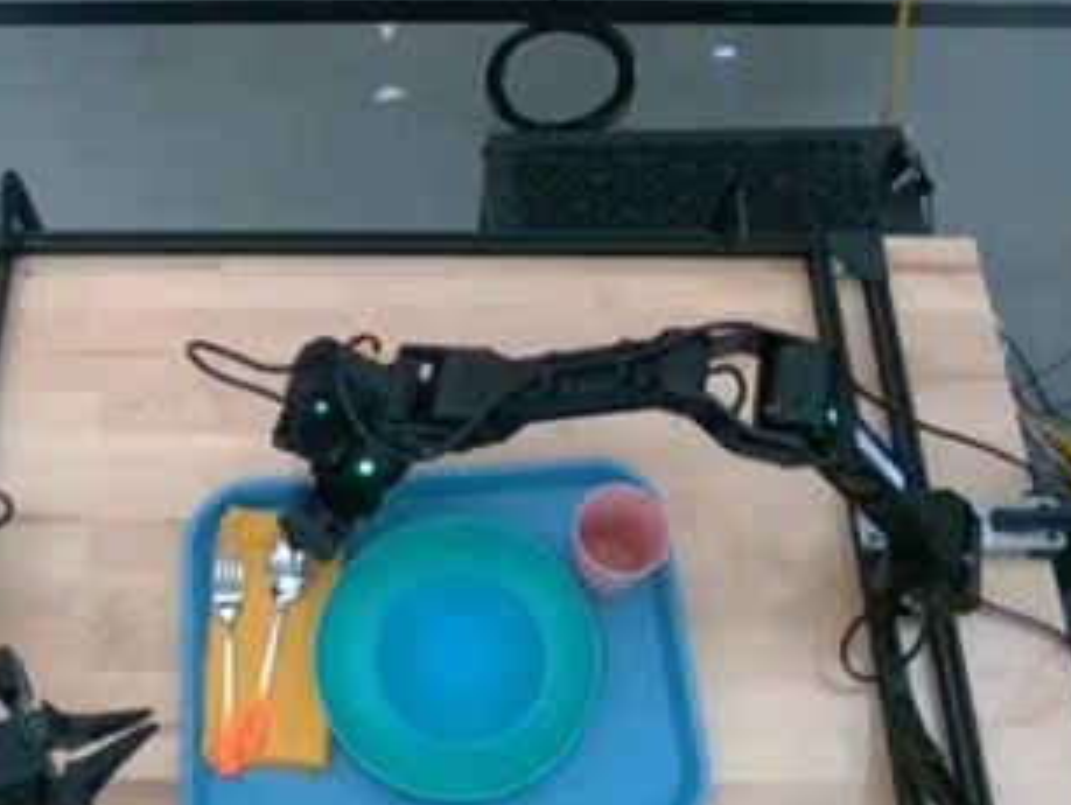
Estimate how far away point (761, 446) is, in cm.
75.3
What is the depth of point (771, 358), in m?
0.774
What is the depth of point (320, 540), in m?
0.900
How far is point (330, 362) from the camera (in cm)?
87.3
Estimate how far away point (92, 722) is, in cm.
80.9
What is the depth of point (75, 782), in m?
0.774
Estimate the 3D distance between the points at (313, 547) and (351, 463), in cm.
8.1
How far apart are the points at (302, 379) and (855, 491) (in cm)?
43.2
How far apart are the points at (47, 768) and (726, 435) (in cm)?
53.4
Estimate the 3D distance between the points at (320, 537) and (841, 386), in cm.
40.8
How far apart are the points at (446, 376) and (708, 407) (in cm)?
20.7
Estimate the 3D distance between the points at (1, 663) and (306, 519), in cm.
25.1
